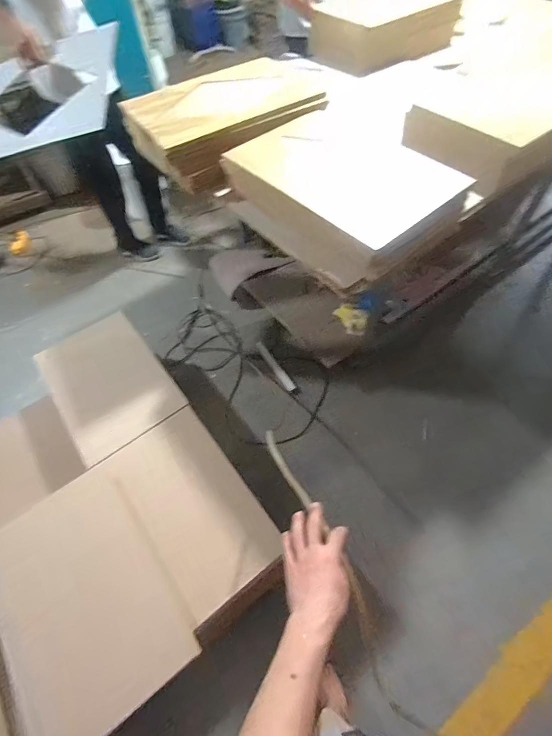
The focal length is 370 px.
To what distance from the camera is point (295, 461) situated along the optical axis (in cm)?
157.3

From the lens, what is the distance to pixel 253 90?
1.31 metres

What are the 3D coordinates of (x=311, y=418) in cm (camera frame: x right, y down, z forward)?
(16.0, 22.5, 164.7)

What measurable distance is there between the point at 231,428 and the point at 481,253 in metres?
1.63

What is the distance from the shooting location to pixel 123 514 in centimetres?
105.8

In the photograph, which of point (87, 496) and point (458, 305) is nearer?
point (87, 496)

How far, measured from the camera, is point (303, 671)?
1.330 feet

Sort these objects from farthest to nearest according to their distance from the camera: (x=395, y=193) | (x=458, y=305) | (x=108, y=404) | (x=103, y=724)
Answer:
(x=458, y=305)
(x=108, y=404)
(x=395, y=193)
(x=103, y=724)

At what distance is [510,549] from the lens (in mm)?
1412

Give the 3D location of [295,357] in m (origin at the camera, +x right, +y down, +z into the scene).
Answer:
(0.089, -0.050, 1.709)

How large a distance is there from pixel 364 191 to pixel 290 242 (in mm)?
398

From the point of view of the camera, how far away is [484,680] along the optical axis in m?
1.17

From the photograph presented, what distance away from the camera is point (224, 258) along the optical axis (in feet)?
6.95

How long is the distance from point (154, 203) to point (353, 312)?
1.30 m

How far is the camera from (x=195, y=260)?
2098 millimetres

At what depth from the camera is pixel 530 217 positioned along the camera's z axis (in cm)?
205.4

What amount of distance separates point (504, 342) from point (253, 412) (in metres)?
1.39

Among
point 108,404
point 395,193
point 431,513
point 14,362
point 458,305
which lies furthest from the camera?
point 458,305

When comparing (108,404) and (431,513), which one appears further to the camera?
(431,513)

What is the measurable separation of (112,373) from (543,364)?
1.93 meters

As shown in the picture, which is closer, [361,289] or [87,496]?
[361,289]

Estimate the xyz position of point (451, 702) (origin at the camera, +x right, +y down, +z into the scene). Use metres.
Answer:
(0.544, 1.037, 1.140)

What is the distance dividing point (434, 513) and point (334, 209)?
129.3cm
